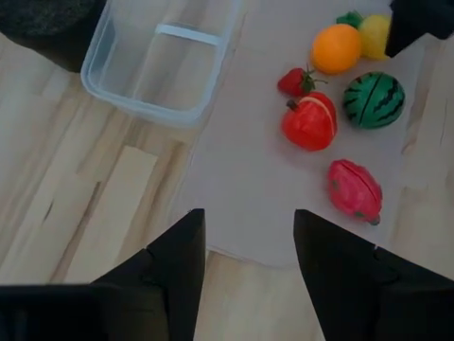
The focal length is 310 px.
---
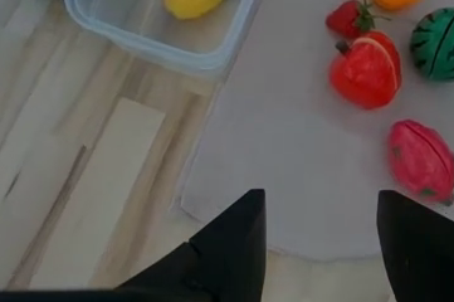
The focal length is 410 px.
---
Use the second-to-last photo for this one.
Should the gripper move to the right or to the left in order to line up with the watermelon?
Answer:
right
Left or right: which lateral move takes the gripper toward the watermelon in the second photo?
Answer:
right
